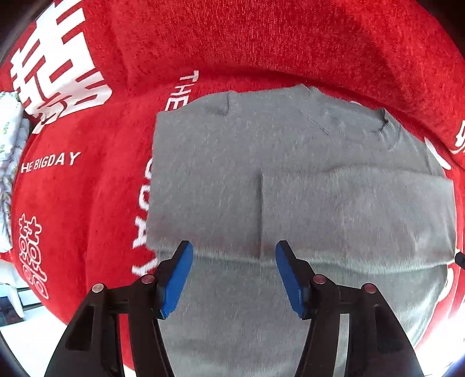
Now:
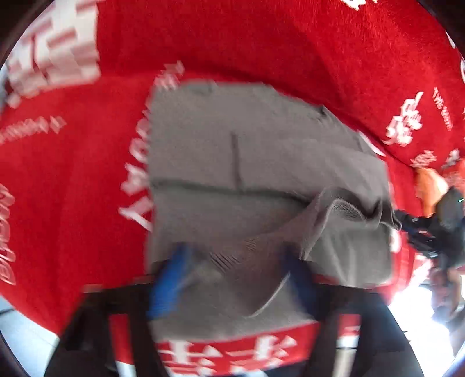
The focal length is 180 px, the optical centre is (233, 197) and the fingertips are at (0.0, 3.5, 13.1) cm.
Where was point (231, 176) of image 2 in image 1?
[252, 237]
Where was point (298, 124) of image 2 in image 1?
[349, 145]
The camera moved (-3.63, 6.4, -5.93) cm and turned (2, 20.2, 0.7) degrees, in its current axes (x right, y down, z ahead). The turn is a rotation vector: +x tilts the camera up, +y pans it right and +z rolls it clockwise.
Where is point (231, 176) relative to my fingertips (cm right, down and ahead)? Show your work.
Match in image 1: (252, 237)
Lens distortion: small
Without the rotation = (252, 237) rotated by (-2, -20.2, -0.7) degrees = (188, 245)
Shift in y = 245 − 176 = 69 px
Pixels from centre = 245 − 197 = 48 px
Depth = (focal length × move down − pixels from centre × move ahead) / shift = (180 × 6.4 − 48 × (-5.93)) / 69 = (1152 − (-284.64)) / 69 = 1436.64 / 69 = 20.8 cm
Right of the camera = (x − centre x) × depth / focal length = (231 − 233) × 20.8 / 180 = -0.2 cm
Down from the camera = (y − centre y) × depth / focal length = (176 − 197) × 20.8 / 180 = -2.4 cm
From the fingertips = (right, down, depth) − fingertips = (-0.2, -2.4, 20.8) − (0.0, 3.5, 13.1) = (-0.2, -5.9, 7.7) cm
Between the fingers? no
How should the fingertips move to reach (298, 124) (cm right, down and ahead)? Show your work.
Match in image 1: (349, 145)
Lens distortion: large, but it has little effect on this depth
Without the rotation = (349, 145) rotated by (-2, -20.2, -0.7) degrees = (272, 158)
Shift in y = 158 − 124 = 34 px
Pixels from centre = 158 − 197 = -39 px
Depth = (focal length × move down − pixels from centre × move ahead) / shift = (180 × 6.4 − (-39) × (-5.93)) / 34 = (1152 − 231.27) / 34 = 920.73 / 34 = 27.1 cm
Right of the camera ≈ 10.9 cm
Down from the camera ≈ -12.3 cm
From the fingertips = (right, down, depth) − fingertips = (10.9, -12.3, 27.1) − (0.0, 3.5, 13.1) = (10.9, -15.8, 14.0) cm
Between the fingers? no
